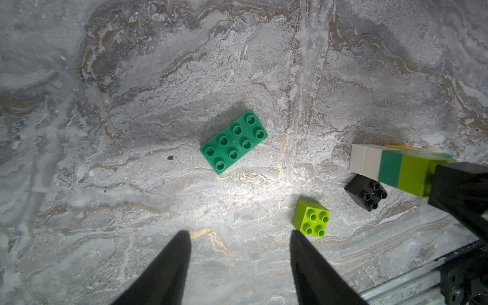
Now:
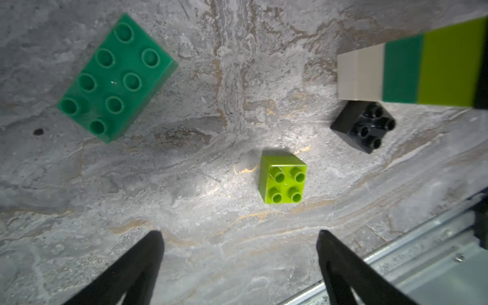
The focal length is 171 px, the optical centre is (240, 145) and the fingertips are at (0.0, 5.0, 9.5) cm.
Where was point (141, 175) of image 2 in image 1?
[220, 197]
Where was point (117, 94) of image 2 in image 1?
[237, 150]
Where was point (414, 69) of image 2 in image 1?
[397, 170]
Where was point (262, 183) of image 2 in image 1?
[298, 219]
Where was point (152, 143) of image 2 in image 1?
[233, 177]
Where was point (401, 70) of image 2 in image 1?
[390, 168]
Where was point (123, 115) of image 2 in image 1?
[234, 161]
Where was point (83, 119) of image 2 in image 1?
[213, 160]
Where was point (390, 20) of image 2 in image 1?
[385, 130]
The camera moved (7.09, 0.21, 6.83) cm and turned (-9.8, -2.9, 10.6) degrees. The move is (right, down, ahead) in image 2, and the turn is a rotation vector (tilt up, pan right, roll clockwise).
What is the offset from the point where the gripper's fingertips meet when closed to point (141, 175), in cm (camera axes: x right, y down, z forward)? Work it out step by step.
Match in image 1: (220, 197)
Lens distortion: small
Without the rotation = (220, 197) rotated by (9.8, 2.9, -10.6) degrees = (236, 168)
Shift in x = 236 - 141 = 95 px
Pixels from centre = 236 - 240 = -4 px
Depth = (focal length * move right - pixels from centre * move ahead) / shift = (171 * 7.09 - (-4) * 6.83) / 95 = (1212.39 - (-27.32)) / 95 = 1239.71 / 95 = 13.0 cm
Right of the camera = (x - centre x) * depth / focal length = (141 - 240) * 13.0 / 171 = -7.5 cm
Down from the camera = (y - centre y) * depth / focal length = (175 - 145) * 13.0 / 171 = 2.3 cm
Offset = (right, down, depth) - fingertips = (-7.5, 2.3, 13.0) - (0.0, 5.0, 9.5) = (-7.5, -2.7, 3.5) cm
Is that point where the fingertips would close? no
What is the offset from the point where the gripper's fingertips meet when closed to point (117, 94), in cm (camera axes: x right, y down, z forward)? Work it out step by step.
Match in image 1: (237, 150)
Lens distortion: small
Without the rotation = (237, 150) rotated by (9.8, 2.9, -10.6) degrees = (244, 120)
Shift in x = 244 - 117 = 127 px
Pixels from centre = 244 - 240 = 4 px
Depth = (focal length * move right - pixels from centre * move ahead) / shift = (171 * 7.09 - 4 * 6.83) / 127 = (1212.39 - 27.32) / 127 = 1185.07 / 127 = 9.3 cm
Right of the camera ~ -6.7 cm
Down from the camera ~ -2.6 cm
Offset = (right, down, depth) - fingertips = (-6.7, -2.6, 9.3) - (0.0, 5.0, 9.5) = (-6.7, -7.6, -0.2) cm
Is that point where the fingertips would close? no
